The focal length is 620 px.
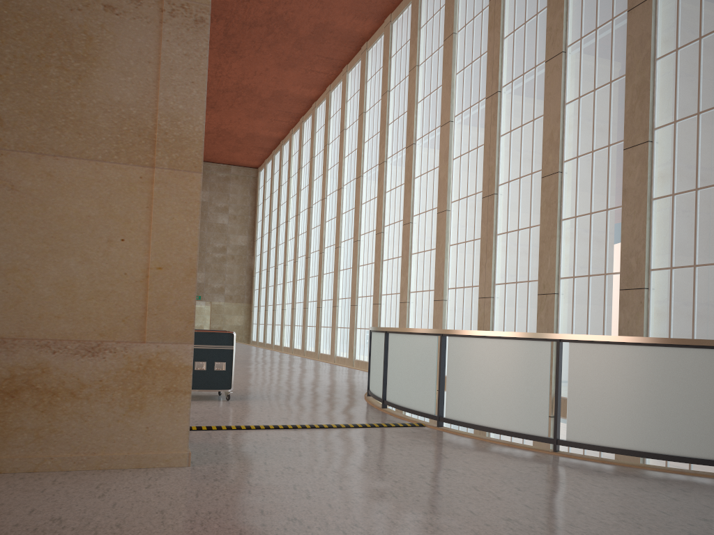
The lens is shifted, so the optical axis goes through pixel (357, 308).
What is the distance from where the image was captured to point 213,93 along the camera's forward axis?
42.2m

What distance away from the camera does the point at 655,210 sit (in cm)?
1453

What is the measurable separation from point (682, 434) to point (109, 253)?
7611 millimetres

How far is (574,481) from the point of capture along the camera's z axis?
290 inches

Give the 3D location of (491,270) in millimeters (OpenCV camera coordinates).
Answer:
(4516, -1255, 20758)

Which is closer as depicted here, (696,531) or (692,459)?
(696,531)

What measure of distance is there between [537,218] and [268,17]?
66.0 feet

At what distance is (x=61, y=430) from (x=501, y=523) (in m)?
4.82

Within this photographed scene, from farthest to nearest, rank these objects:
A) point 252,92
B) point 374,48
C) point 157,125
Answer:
point 252,92
point 374,48
point 157,125

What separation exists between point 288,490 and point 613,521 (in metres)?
3.20

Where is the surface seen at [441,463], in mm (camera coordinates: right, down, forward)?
(1100, 2041, 8080)

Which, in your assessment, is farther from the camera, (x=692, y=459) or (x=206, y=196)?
(x=206, y=196)

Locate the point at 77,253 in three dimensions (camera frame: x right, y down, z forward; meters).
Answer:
(-3.17, -0.61, 7.00)

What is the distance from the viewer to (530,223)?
1902 centimetres

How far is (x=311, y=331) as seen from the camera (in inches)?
1632

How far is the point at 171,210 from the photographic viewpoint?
24.1 feet

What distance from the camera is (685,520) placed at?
19.6 ft

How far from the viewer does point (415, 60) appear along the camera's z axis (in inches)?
1077

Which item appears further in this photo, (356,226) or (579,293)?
(356,226)

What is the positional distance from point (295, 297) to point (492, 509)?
40012 mm

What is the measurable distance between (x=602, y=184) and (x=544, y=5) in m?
6.67

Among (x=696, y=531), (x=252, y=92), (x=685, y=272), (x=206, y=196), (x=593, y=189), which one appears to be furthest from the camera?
(x=206, y=196)

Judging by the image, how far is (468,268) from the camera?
73.8 feet
